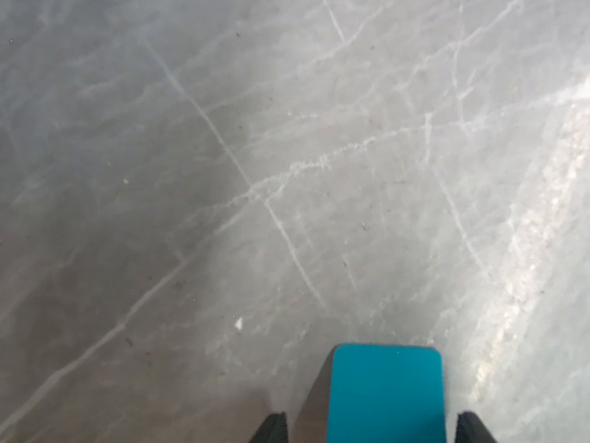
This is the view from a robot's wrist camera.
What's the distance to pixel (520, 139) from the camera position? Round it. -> 8cm
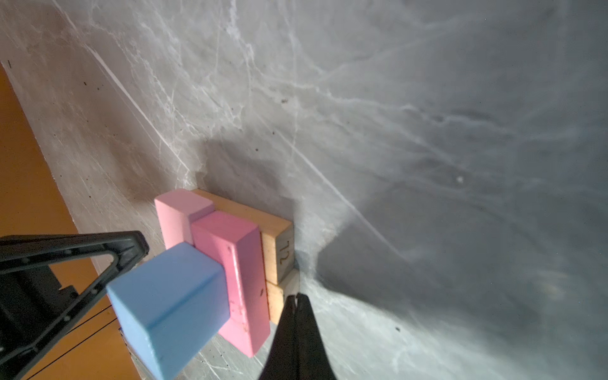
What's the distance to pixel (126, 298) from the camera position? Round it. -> 8cm
